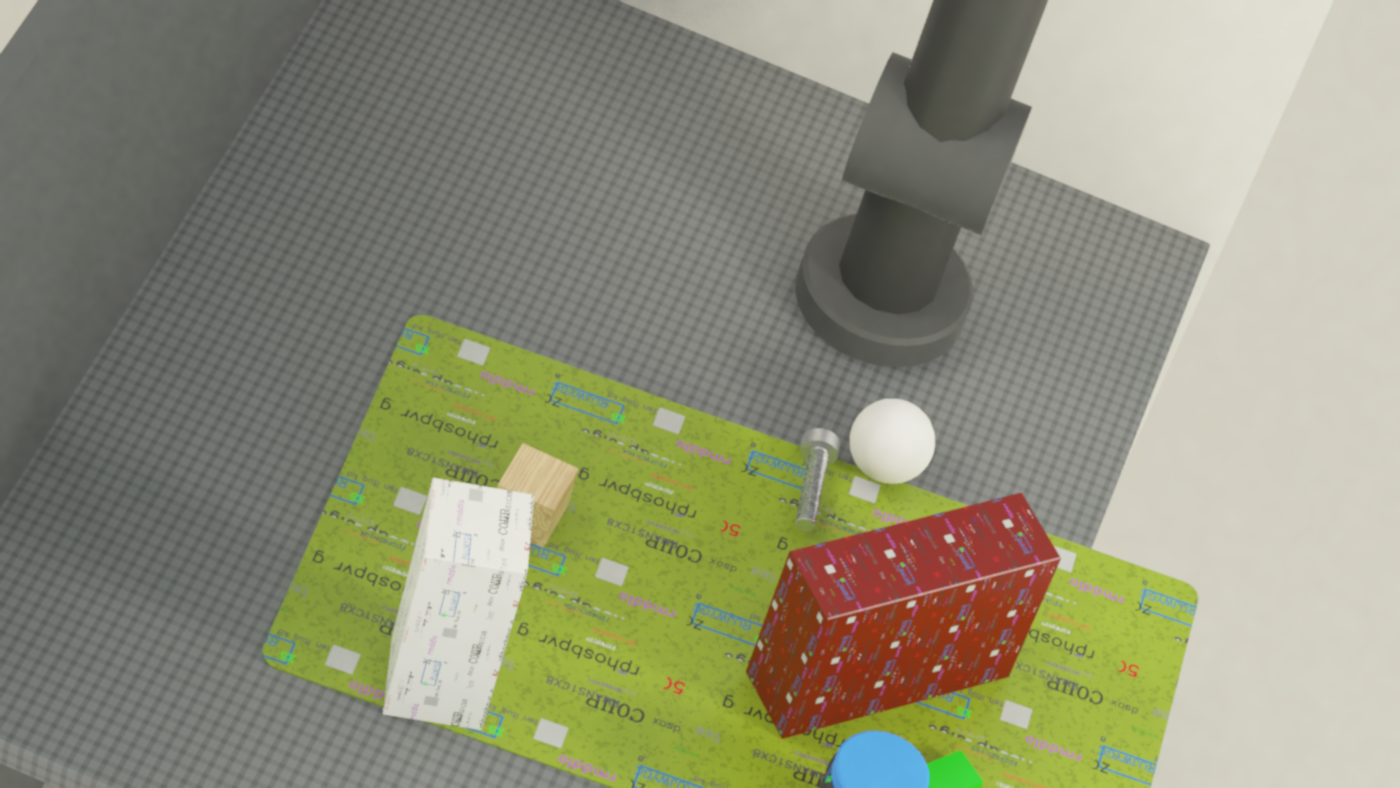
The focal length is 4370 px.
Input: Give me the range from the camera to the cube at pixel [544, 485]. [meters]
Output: Its depth is about 3.32 meters.
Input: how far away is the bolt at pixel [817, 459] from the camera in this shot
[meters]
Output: It's about 3.42 meters away.
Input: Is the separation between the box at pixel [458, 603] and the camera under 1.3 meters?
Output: nope
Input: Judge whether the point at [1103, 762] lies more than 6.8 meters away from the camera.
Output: nope
